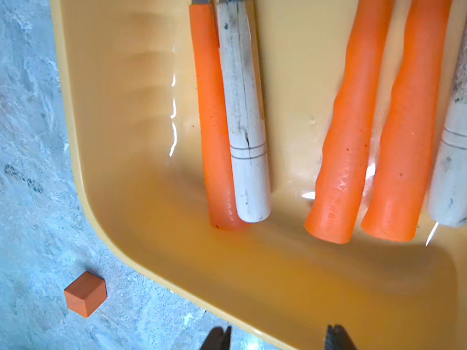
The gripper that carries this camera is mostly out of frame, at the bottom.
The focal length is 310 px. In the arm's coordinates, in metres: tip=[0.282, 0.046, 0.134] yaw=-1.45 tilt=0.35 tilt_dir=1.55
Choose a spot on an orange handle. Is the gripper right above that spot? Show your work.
Orange handle: pixel (329, 224)
Spot straight below the gripper: (334, 183)
Offset right in the image ~ 0.000 m
Offset up in the image ~ -0.026 m
Image right, in the arm's axes = (cos(yaw), sin(yaw)) = (cos(-1.45), sin(-1.45)) = (0.121, -0.993)
Image up, in the arm's axes = (-sin(yaw), cos(yaw)) = (0.993, 0.121)
Move = offset right * image right + offset up * image up = 0.000 * (0.121, -0.993) + (-0.026) * (0.993, 0.121) = (-0.026, -0.003) m
Goal = tip + move = (0.282, 0.046) + (-0.026, -0.003) = (0.256, 0.043) m
Length of the move = sqrt((-0.026)**2 + (-0.003)**2) = 0.026 m
Lined up (within 0.02 m)? 0.026 >= 0.02, so no
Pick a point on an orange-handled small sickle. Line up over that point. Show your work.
Orange-handled small sickle: pixel (205, 36)
Spot straight below the gripper: (334, 183)
Offset right in the image ~ -0.083 m
Offset up in the image ~ 0.074 m
Image right, in the arm's axes = (cos(yaw), sin(yaw)) = (cos(-1.45), sin(-1.45)) = (0.121, -0.993)
Image up, in the arm's axes = (-sin(yaw), cos(yaw)) = (0.993, 0.121)
Move = offset right * image right + offset up * image up = -0.083 * (0.121, -0.993) + 0.074 * (0.993, 0.121) = (0.063, 0.091) m
Goal = tip + move = (0.282, 0.046) + (0.063, 0.091) = (0.345, 0.137) m
Length of the move = sqrt(0.063**2 + 0.091**2) = 0.111 m
Lined up already (within 0.02 m)? 0.111 >= 0.02, so no
